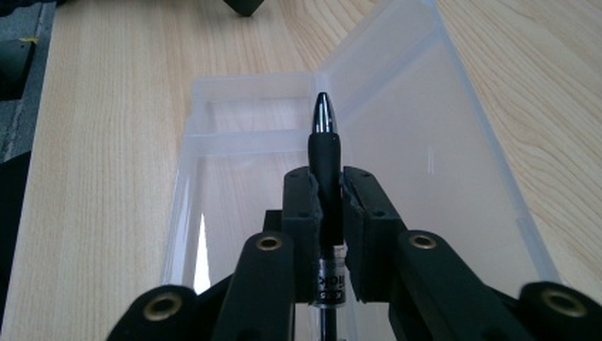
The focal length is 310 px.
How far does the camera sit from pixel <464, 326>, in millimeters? Pixel <464, 326> sits about 48mm away.
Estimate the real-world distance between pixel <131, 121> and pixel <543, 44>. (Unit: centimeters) The distance is about 28.6cm.
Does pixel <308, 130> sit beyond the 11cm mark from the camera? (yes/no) Yes.
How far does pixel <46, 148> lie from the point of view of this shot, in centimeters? It's 18.0cm away.
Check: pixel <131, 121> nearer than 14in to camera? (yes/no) Yes.
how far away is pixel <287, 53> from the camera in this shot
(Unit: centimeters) Depth: 21.8cm.
